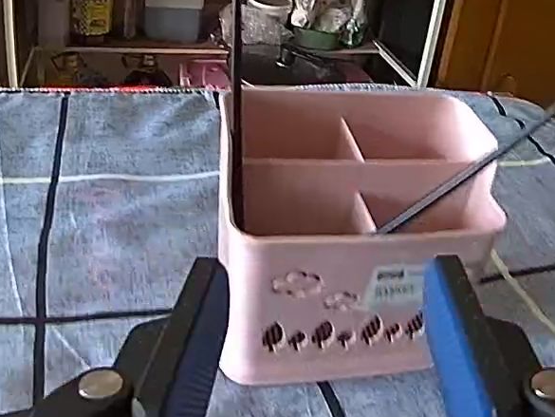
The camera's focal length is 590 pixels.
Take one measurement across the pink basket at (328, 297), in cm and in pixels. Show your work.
Real size: about 16.8 cm
Opposite edges: (362, 92), (362, 375)
Size in pixels = 375 - 92 = 283 px
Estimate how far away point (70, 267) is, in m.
0.35
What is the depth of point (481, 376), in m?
0.08
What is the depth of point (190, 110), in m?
0.57
